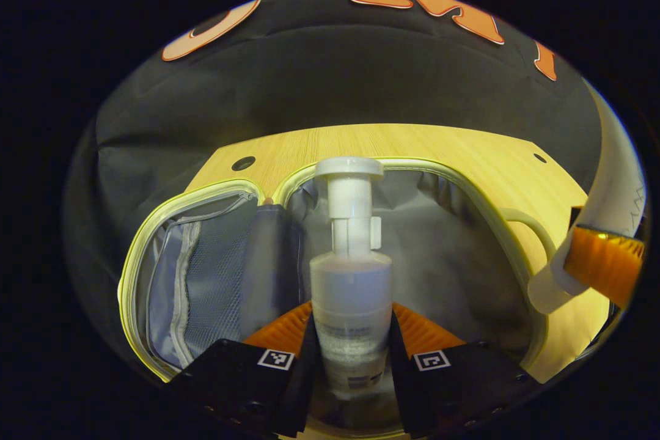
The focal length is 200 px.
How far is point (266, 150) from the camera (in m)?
0.391
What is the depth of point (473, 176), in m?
0.324
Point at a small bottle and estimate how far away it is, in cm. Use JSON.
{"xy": [352, 269], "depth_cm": 8.6}
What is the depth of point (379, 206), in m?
0.266
